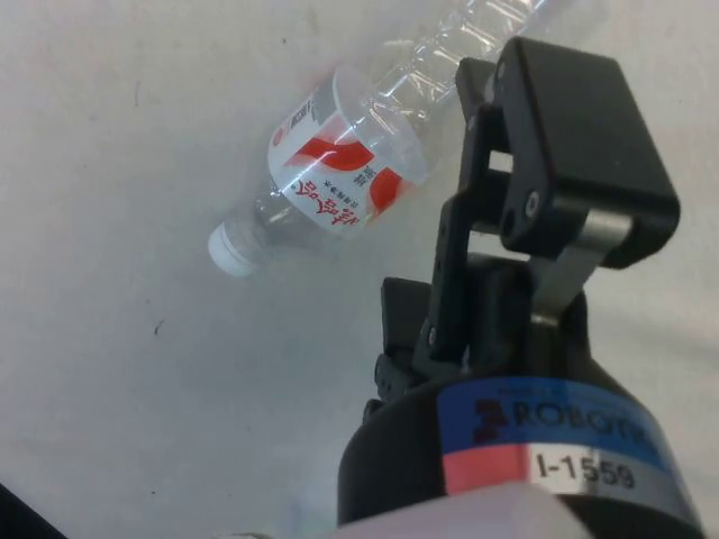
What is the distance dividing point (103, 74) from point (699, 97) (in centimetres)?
30.3

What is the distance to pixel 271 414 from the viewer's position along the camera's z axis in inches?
20.77

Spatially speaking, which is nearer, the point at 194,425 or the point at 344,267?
the point at 344,267

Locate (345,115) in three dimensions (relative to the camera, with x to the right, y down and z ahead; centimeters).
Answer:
(-0.7, -7.2, 29.8)

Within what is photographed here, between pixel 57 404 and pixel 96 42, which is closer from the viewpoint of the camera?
pixel 96 42

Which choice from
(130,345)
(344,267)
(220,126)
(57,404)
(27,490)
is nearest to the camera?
(220,126)

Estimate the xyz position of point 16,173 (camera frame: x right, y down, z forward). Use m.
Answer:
(-0.191, -0.060, 0.381)

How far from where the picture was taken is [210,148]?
0.372 meters

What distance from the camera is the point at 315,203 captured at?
1.048 feet

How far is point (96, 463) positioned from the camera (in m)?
0.569

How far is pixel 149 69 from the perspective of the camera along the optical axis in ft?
1.121

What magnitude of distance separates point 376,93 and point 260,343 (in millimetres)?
234

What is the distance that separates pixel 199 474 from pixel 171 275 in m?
0.224

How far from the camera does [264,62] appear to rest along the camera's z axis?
1.115 ft

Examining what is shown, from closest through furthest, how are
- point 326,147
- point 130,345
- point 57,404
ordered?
point 326,147 < point 130,345 < point 57,404

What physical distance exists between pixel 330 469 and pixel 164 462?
5.41 inches

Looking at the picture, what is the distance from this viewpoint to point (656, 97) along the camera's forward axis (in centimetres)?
35.6

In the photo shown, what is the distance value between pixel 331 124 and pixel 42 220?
0.204 metres

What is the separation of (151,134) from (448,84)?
6.64 inches

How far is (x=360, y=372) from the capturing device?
496mm

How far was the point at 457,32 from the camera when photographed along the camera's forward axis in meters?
0.272

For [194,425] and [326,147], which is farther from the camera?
[194,425]

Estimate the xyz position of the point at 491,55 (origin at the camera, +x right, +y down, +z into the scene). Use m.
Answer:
(0.052, -0.091, 0.277)
